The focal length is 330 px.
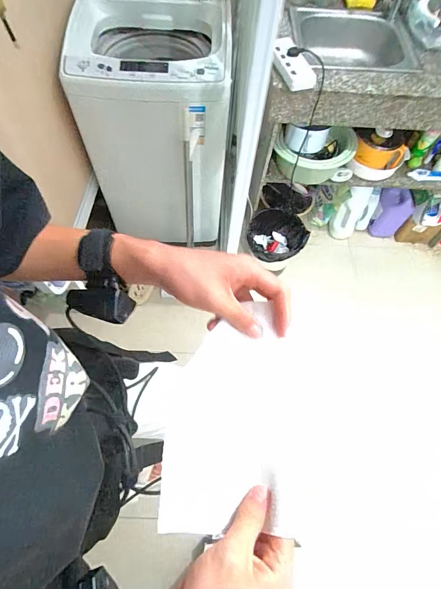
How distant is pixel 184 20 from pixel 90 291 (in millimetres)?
1176

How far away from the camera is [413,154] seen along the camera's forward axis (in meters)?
1.38

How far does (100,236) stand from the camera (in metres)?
0.33

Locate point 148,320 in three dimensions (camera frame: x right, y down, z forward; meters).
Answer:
(-0.331, 0.117, 1.510)

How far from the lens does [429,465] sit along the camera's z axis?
4.617 ft

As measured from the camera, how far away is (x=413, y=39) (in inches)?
49.32

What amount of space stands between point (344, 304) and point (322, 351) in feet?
0.88

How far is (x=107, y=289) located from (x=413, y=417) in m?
1.62

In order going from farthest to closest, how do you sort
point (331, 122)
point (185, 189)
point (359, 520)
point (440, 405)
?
1. point (440, 405)
2. point (359, 520)
3. point (185, 189)
4. point (331, 122)

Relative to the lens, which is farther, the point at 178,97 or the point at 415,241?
the point at 415,241

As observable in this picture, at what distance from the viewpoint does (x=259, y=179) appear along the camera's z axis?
1332 millimetres

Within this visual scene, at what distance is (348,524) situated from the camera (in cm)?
131.7

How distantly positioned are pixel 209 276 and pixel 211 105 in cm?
85.5

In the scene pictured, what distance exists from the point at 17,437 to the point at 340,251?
5.538ft

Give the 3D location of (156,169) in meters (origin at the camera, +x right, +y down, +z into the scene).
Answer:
(-0.233, -0.452, 1.188)

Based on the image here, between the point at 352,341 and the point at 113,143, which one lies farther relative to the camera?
the point at 352,341

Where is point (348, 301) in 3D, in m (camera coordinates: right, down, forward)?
(0.660, 0.034, 1.737)

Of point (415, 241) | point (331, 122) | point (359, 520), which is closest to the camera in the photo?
point (331, 122)

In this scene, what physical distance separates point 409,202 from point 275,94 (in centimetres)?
93.9

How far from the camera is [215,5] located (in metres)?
1.02

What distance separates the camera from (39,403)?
273 mm

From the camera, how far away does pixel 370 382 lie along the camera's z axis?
160.8cm

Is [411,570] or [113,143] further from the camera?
[411,570]
